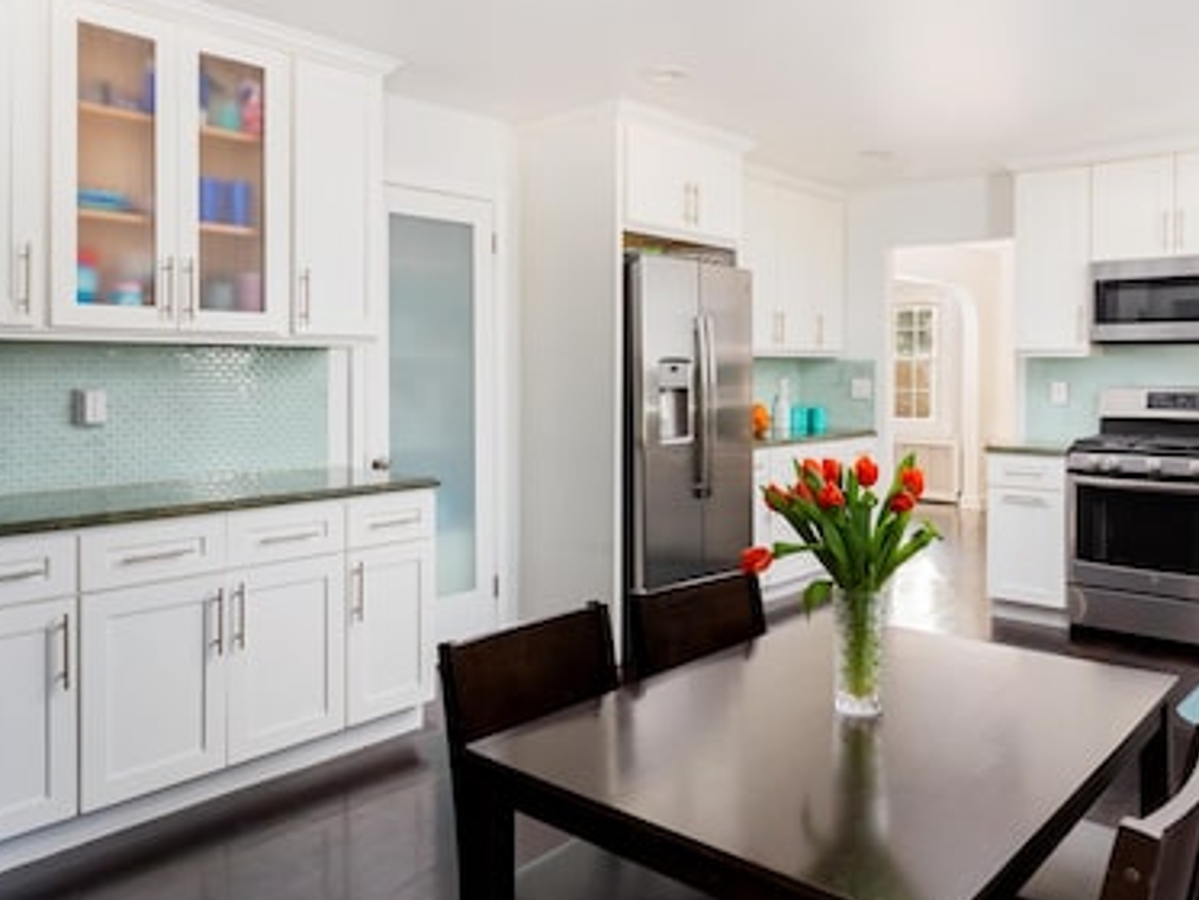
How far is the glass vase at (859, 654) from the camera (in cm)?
166.3
